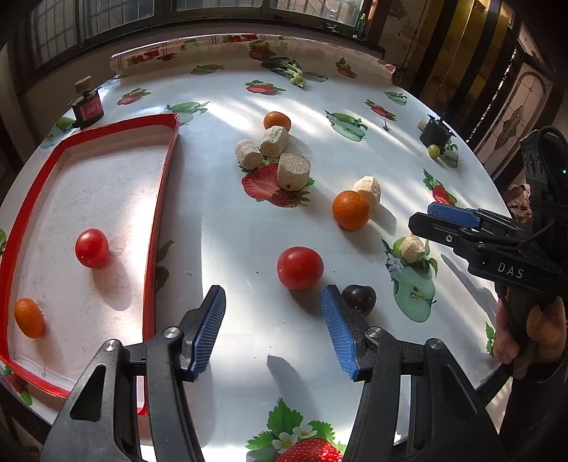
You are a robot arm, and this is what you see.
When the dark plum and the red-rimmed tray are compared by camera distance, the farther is the red-rimmed tray.
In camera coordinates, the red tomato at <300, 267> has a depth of 14.4cm.
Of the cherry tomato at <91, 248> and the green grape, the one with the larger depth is the green grape.
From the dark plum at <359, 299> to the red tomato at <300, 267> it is 4.9cm.
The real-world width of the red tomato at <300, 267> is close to 3.3cm.
